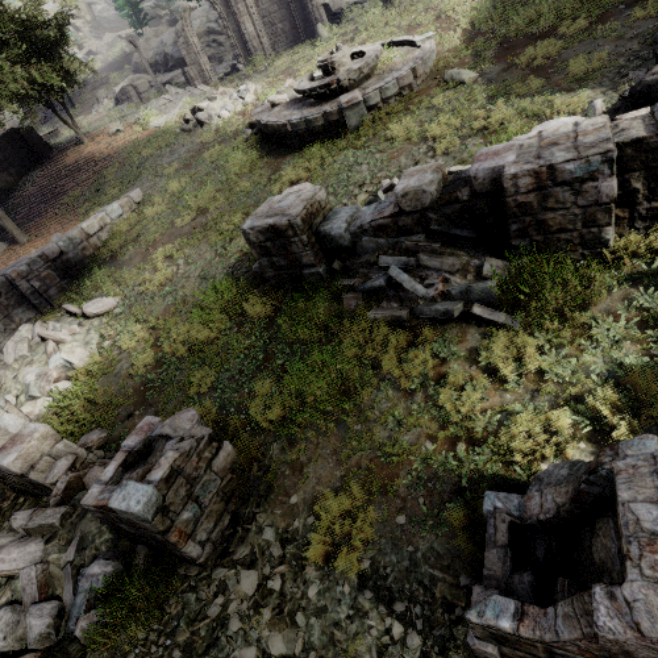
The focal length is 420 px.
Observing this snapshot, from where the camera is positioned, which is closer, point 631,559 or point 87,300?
point 631,559

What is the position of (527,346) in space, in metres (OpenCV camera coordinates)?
(2.62, 0.24, 5.50)

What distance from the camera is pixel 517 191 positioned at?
574 cm

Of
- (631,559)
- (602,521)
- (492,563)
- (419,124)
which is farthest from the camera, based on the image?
(419,124)

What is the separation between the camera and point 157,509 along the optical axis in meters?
4.68

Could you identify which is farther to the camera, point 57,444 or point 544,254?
point 57,444

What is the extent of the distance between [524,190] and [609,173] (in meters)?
0.98

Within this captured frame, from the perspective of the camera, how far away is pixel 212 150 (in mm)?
16556

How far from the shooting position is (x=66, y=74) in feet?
81.5

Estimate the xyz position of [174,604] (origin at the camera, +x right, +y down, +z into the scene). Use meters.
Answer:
(-1.88, 3.37, 5.10)

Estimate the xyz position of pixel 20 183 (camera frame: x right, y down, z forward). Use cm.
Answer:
(-1863, -875, 2608)

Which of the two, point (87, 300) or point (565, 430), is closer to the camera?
point (565, 430)

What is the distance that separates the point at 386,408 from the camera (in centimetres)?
586

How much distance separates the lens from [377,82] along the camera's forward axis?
13082 millimetres

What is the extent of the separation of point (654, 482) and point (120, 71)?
65.8 metres

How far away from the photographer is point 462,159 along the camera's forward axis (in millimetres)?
8976

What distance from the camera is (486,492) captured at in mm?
4181

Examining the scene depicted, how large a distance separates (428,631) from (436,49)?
1590 centimetres

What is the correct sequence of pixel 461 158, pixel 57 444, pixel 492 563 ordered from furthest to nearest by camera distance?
pixel 461 158, pixel 57 444, pixel 492 563

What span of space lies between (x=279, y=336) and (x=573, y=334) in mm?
4734

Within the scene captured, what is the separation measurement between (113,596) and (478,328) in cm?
579

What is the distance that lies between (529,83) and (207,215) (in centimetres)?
914

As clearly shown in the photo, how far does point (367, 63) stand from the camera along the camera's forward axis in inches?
510
